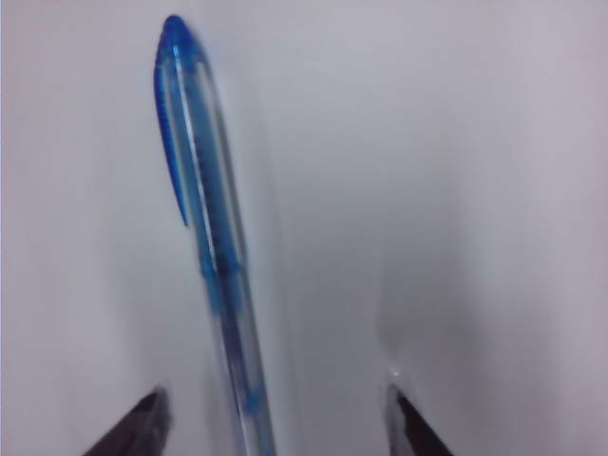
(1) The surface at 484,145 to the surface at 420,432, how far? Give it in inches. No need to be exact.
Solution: Around 3in.
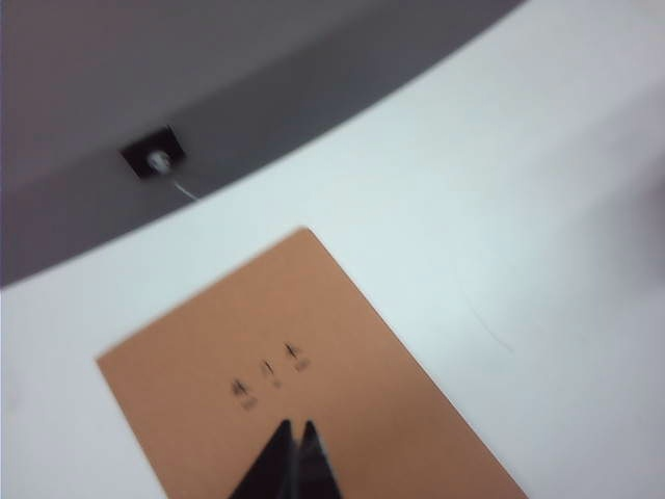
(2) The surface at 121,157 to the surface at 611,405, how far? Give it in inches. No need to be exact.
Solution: Around 29in.
